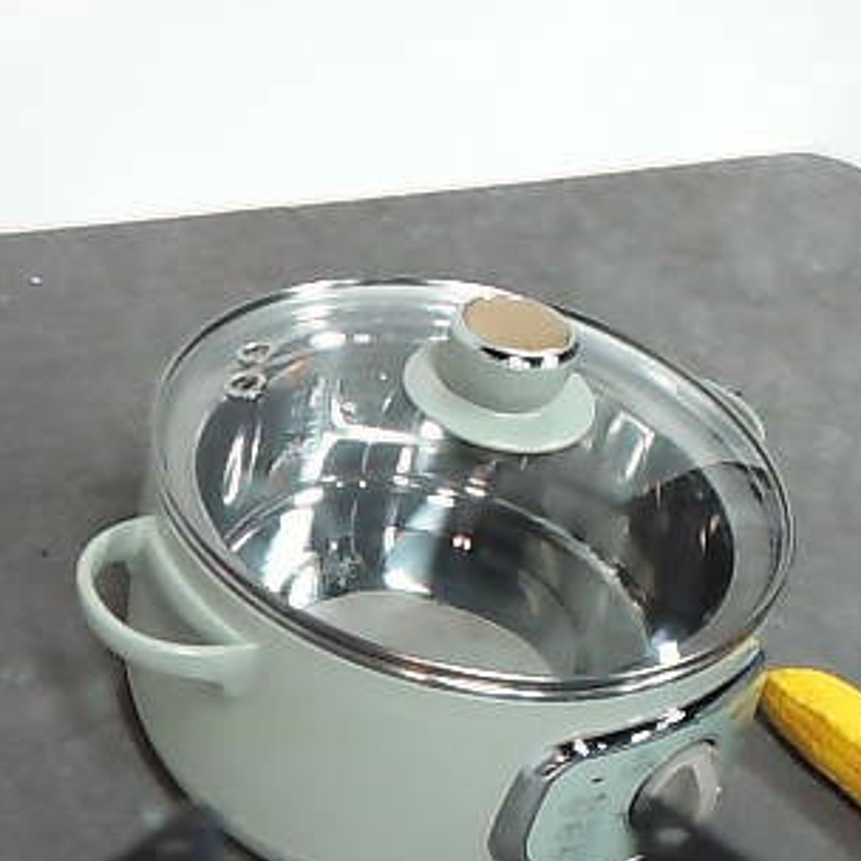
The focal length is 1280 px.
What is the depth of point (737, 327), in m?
0.875
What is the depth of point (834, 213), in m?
1.050
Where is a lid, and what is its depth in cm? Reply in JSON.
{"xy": [528, 542], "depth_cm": 58.3}
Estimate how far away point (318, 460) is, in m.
0.542
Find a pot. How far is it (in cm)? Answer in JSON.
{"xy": [451, 556], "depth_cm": 59.4}
